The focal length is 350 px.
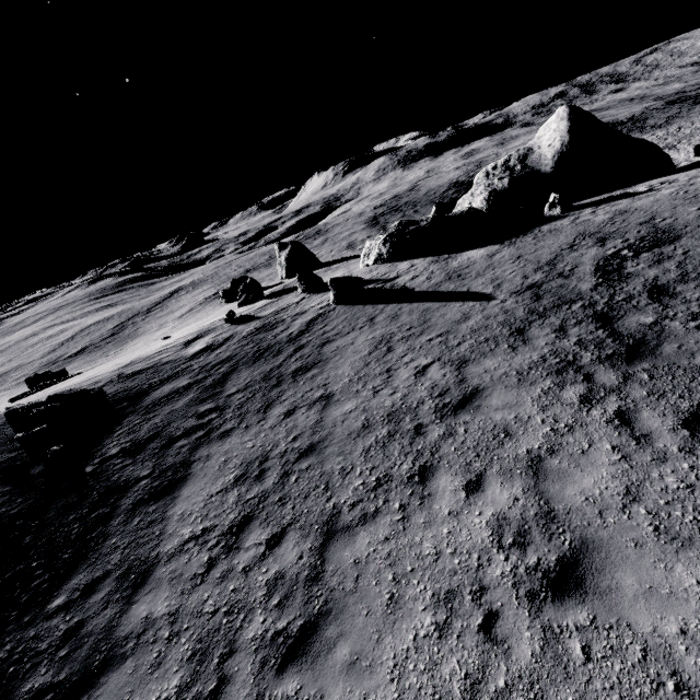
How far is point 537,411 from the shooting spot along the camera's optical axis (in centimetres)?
780

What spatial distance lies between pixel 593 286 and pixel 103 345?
6316 centimetres

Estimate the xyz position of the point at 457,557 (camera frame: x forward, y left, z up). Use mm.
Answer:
(5770, -1776, -3417)

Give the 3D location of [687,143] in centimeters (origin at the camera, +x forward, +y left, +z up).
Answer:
(4331, -4176, 2551)

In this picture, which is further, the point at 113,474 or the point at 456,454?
the point at 113,474

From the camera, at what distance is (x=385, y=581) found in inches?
229

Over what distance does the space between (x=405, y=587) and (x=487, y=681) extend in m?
1.53

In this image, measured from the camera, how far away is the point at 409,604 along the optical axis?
17.7ft

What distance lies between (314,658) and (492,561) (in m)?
3.07

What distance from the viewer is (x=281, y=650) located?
214 inches

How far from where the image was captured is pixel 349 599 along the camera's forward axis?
18.8 ft

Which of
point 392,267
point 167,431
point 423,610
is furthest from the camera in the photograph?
point 392,267

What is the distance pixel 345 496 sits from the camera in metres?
7.50

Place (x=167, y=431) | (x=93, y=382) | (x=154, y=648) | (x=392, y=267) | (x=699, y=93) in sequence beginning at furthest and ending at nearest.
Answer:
(x=699, y=93) > (x=392, y=267) > (x=93, y=382) > (x=167, y=431) > (x=154, y=648)

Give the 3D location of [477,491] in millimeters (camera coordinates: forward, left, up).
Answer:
(6641, -2418, -2687)

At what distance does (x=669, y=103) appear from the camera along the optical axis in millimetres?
71688

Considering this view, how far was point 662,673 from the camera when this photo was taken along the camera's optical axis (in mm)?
3992

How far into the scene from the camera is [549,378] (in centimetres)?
853

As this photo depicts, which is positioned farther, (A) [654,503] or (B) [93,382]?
(B) [93,382]

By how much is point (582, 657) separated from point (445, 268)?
15.2 metres

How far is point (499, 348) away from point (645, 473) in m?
4.83

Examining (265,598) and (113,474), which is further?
(113,474)

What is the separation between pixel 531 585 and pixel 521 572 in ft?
0.67
